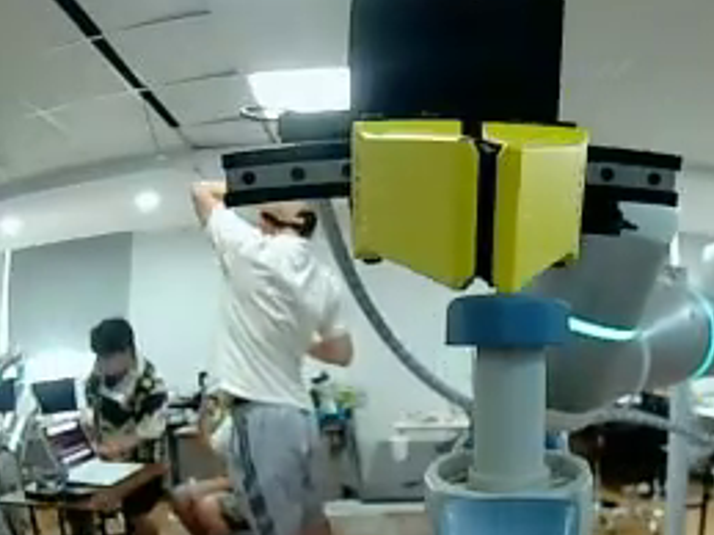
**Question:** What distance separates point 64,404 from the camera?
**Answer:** 5000 mm

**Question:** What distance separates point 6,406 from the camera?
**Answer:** 4859 mm

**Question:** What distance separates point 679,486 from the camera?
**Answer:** 2090 mm

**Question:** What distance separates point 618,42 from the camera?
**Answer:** 2429 mm

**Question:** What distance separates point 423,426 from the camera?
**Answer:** 3622 mm

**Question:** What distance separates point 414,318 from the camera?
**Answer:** 5351 mm

